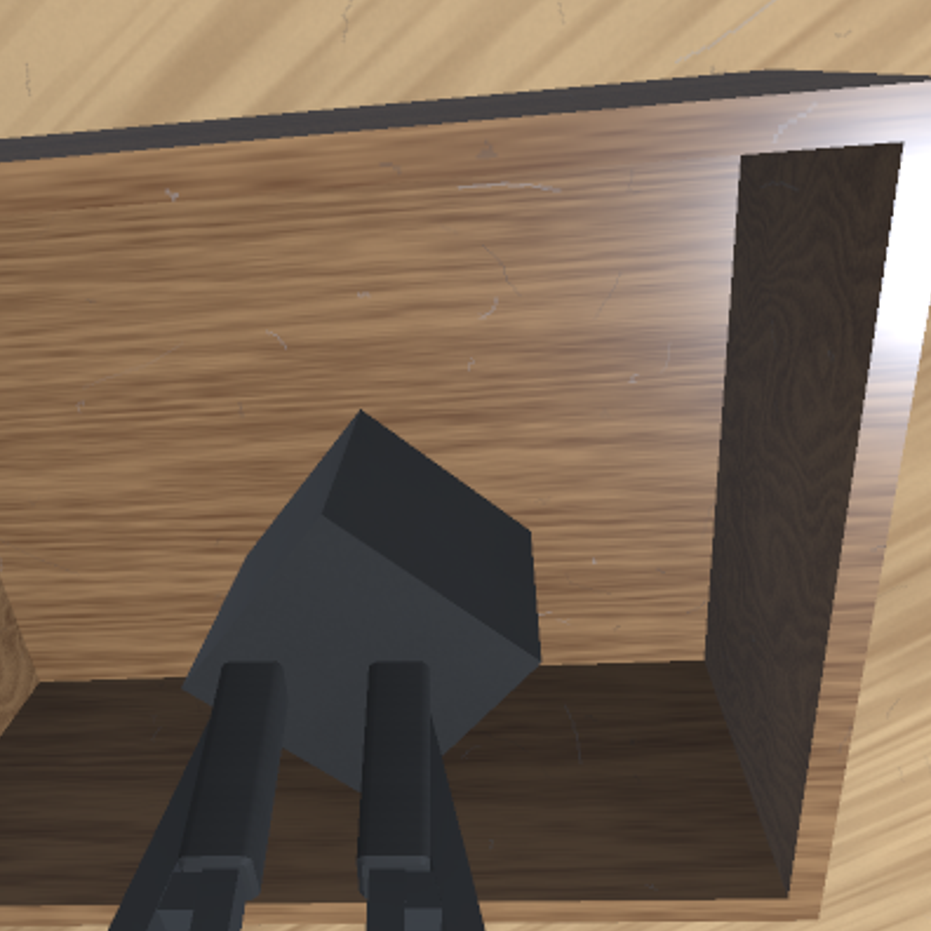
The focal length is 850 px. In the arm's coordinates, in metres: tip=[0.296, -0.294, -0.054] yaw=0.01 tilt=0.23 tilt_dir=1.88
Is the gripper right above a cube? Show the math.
Cube: pixel (379, 598)
Going straight down, the gripper lands at: (358, 567)
Gap right in the picture: about 0.003 m
Gap up in the picture: about -0.005 m
Picture right, in the arm's axes = (cos(yaw), sin(yaw)) = (cos(0.01), sin(0.01)) = (1.000, 0.010)
Picture up, in the arm's axes = (-sin(yaw), cos(yaw)) = (-0.010, 1.000)
Move = gap right * picture right + gap up * picture up = 0.003 * (1.000, 0.010) + (-0.005) * (-0.010, 1.000) = (0.003, -0.005) m
Goal = tip + move = (0.296, -0.294) + (0.003, -0.005) = (0.299, -0.299) m
Length of the move = sqrt(0.003^2 + (-0.005)^2) = 0.006 m
Lined up (within 0.02 m)? 0.006 < 0.02, so yes
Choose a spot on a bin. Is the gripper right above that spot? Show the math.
Bin: pixel (175, 377)
Going straight down, the gripper lands at: (358, 567)
Gap right in the picture: about -0.035 m
Gap up in the picture: about 0.012 m
Picture right, in the arm's axes = (cos(yaw), sin(yaw)) = (cos(0.01), sin(0.01)) = (1.000, 0.010)
Picture up, in the arm's axes = (-sin(yaw), cos(yaw)) = (-0.010, 1.000)
Move = gap right * picture right + gap up * picture up = -0.035 * (1.000, 0.010) + 0.012 * (-0.010, 1.000) = (-0.035, 0.012) m
Goal = tip + move = (0.296, -0.294) + (-0.035, 0.012) = (0.261, -0.282) m
Length of the move = sqrt((-0.035)^2 + 0.012^2) = 0.037 m
Lined up (within 0.02 m)? 0.037 >= 0.02, so no
